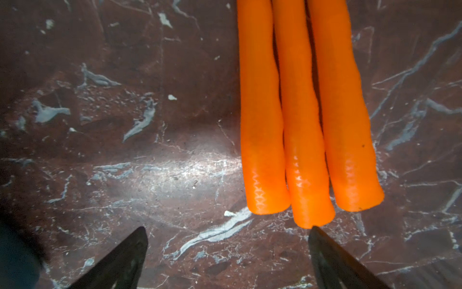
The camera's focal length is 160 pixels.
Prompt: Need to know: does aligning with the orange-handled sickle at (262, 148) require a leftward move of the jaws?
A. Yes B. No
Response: B

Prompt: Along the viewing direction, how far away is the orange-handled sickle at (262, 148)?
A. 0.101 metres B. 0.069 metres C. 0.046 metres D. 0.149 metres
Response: A

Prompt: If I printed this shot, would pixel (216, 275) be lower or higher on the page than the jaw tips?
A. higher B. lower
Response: B

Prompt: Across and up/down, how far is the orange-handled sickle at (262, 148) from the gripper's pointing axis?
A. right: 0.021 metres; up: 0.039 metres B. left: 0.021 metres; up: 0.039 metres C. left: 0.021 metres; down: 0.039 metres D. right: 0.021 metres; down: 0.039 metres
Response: A

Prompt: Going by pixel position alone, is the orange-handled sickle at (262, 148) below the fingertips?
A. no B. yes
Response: A

